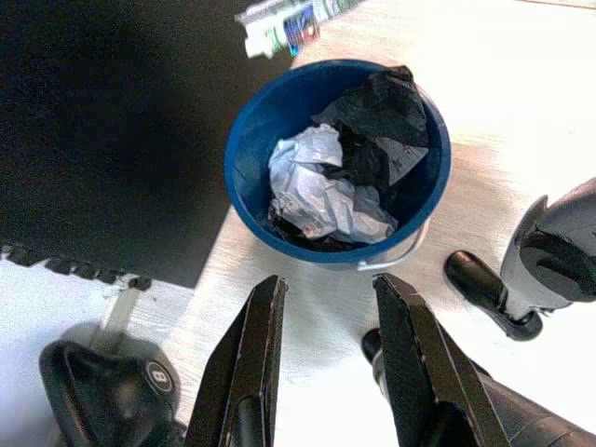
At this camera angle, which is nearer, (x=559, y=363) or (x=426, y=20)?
(x=559, y=363)

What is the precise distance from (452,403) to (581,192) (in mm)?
317

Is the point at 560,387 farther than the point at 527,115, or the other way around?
the point at 527,115

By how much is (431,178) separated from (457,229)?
25.6cm

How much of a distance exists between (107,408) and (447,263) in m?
0.595

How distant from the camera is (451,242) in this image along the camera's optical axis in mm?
706

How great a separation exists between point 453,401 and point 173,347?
2.389 feet

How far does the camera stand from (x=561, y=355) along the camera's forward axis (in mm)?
628

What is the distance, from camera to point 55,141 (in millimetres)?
367

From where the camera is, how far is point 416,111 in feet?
1.642

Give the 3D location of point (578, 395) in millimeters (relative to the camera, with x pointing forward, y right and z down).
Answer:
(607, 445, 275)

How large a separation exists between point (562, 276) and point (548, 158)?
0.487 metres

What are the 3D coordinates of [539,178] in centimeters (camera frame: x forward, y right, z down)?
(72.3, 45.7, -8.4)

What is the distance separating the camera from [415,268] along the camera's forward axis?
2.299 ft

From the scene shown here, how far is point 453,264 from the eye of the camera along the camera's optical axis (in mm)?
663

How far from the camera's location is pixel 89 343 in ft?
2.285

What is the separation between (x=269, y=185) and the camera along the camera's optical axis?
0.626 meters

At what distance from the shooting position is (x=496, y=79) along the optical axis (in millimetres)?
806

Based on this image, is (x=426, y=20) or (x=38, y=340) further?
(x=426, y=20)

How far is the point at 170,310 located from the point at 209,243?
148 mm

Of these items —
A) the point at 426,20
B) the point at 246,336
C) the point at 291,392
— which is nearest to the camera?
the point at 246,336

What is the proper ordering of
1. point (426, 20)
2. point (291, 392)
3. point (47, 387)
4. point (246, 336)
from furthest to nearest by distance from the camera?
1. point (426, 20)
2. point (291, 392)
3. point (47, 387)
4. point (246, 336)

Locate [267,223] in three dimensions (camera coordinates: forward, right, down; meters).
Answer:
(0.586, -0.049, 0.001)
